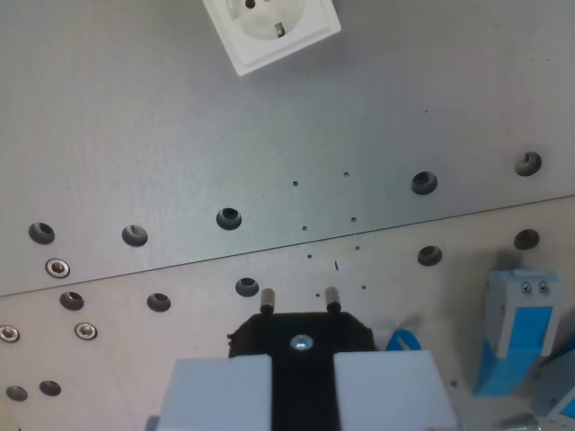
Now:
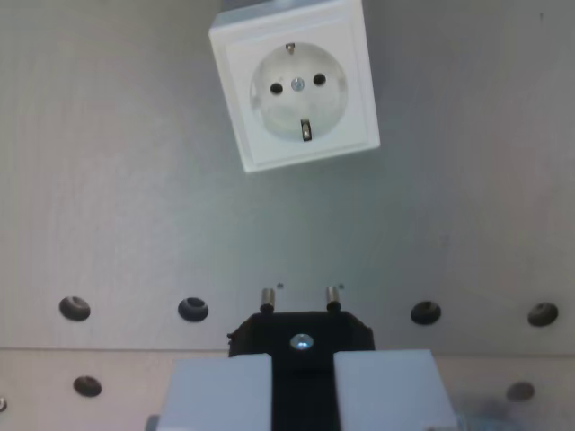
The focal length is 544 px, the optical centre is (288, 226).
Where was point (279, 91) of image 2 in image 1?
[253, 5]
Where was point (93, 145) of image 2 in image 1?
[120, 90]
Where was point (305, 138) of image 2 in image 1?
[279, 35]
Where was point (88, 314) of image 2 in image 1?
[146, 238]
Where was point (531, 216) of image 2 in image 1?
[495, 75]
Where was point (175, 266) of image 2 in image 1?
[206, 182]
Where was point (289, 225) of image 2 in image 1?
[291, 128]
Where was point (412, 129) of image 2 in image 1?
[374, 19]
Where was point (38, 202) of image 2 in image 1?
[87, 149]
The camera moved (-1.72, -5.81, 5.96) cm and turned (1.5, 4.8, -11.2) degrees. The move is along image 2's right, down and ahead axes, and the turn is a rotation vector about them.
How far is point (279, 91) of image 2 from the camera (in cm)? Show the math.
Match in image 1: (253, 5)
Lens distortion: small
Corrected for the turn = (253, 5) rotated by (-1.5, -4.8, 11.2) degrees = (250, 13)
Shift in y = 13 - 91 = -78 px
Pixels from centre = 13 - 226 = -213 px
Depth = (focal length * move down - pixels from centre * move ahead) / shift = (544 * (-5.81) - (-213) * 5.96) / (-78) = (-3160.64 - (-1269.48)) / (-78) = -1891.16 / (-78) = 24.2 cm
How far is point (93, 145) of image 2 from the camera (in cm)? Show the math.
Match in image 1: (120, 90)
Lens distortion: small
Corrected for the turn = (120, 90) rotated by (-1.5, -4.8, 11.2) degrees = (100, 66)
Shift in y = 66 - 145 = -79 px
Pixels from centre = 66 - 226 = -160 px
Depth = (focal length * move down - pixels from centre * move ahead) / shift = (544 * (-5.81) - (-160) * 5.96) / (-79) = (-3160.64 - (-953.6)) / (-79) = -2207.04 / (-79) = 27.9 cm
